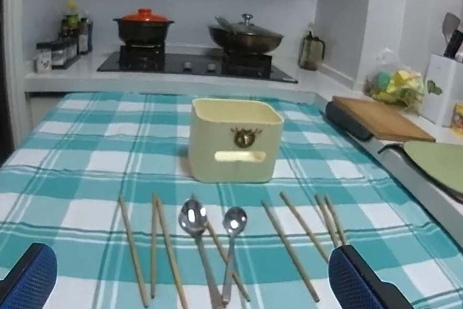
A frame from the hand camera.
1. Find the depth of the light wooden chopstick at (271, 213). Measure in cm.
52.7 centimeters
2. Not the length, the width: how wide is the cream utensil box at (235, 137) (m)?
0.164 meters
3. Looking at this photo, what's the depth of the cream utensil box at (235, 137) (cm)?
56.4 centimeters
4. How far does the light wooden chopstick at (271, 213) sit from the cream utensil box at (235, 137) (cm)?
14.5 centimeters
